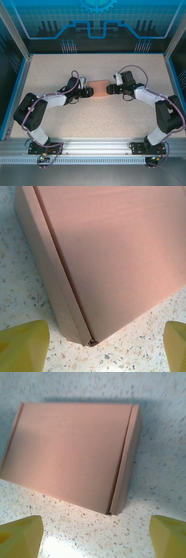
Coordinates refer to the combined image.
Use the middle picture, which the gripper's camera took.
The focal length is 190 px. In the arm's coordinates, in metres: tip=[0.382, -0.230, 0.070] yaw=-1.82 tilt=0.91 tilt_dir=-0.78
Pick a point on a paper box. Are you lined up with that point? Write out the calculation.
Paper box: pixel (113, 251)
Spot straight below the gripper: (90, 328)
Error right in the image: about 0.015 m
Error up in the image: about 0.047 m
Image right, in the arm's axes = (cos(yaw), sin(yaw)) = (cos(-1.82), sin(-1.82)) = (-0.247, -0.969)
Image up, in the arm's axes = (-sin(yaw), cos(yaw)) = (0.969, -0.247)
Move = error right * image right + error up * image up = 0.015 * (-0.247, -0.969) + 0.047 * (0.969, -0.247) = (0.042, -0.026) m
New position = tip + move = (0.382, -0.230) + (0.042, -0.026) = (0.424, -0.256) m
Distance to move = sqrt(0.042^2 + (-0.026)^2) = 0.049 m
Lined up (within 0.02 m)? 0.049 >= 0.02, so no
